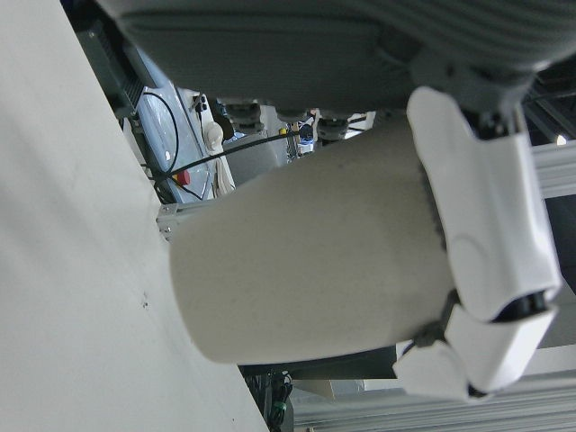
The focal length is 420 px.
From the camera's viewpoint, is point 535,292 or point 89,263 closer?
point 535,292

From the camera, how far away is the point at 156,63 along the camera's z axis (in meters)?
0.085

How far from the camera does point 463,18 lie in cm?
5.8

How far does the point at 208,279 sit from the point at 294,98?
0.058 metres

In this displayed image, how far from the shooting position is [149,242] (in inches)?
20.29

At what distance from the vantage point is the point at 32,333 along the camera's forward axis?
1.006 ft

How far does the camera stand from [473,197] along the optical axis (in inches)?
2.89

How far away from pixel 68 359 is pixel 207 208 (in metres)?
0.286

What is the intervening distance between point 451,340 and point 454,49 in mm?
64

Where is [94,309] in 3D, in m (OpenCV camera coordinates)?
(-0.181, 0.088, 0.385)

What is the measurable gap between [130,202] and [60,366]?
202 mm

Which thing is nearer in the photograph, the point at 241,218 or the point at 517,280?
the point at 517,280

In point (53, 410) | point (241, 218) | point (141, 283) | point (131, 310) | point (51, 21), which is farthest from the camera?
point (141, 283)

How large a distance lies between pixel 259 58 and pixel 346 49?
17 mm

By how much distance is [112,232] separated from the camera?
435 millimetres

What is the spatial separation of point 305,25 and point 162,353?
504mm

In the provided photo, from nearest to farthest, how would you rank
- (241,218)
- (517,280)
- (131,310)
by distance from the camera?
1. (517,280)
2. (241,218)
3. (131,310)

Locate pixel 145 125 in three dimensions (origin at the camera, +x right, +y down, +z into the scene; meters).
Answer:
(-0.229, -0.141, 0.661)

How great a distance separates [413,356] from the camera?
10.8cm

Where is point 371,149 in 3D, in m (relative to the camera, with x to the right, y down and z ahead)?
(0.022, -0.017, 0.113)

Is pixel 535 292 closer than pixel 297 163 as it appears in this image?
Yes

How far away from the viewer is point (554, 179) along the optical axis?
0.496 metres

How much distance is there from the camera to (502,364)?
84 mm
